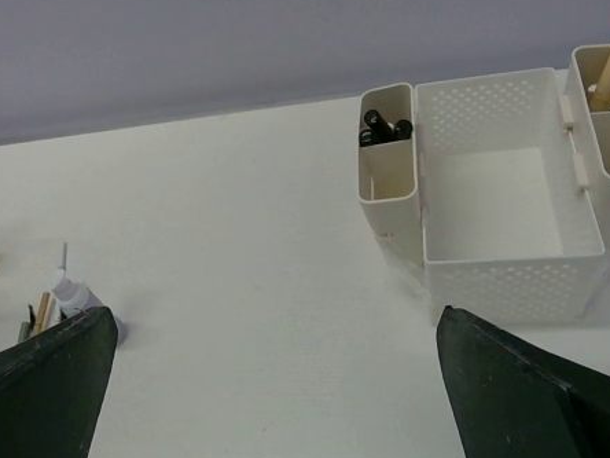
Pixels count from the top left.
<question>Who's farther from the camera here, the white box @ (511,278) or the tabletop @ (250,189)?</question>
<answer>the tabletop</answer>
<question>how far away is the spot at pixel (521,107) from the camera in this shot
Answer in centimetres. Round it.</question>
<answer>Around 52 cm.</answer>
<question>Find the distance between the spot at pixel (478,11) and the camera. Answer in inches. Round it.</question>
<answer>Approximately 24 in.</answer>
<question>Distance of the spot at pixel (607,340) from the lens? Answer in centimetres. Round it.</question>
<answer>43 cm or so.</answer>
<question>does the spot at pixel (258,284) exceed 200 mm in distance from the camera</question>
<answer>yes</answer>
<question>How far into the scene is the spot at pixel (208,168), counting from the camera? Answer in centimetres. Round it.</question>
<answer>65 cm.</answer>
